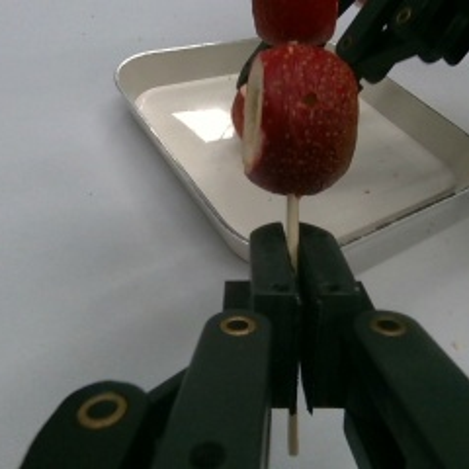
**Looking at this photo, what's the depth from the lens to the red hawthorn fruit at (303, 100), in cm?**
Approx. 8 centimetres

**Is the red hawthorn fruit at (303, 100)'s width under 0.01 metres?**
No

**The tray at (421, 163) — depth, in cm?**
Approx. 22 centimetres

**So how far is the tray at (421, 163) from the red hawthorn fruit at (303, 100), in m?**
Approx. 0.17 metres

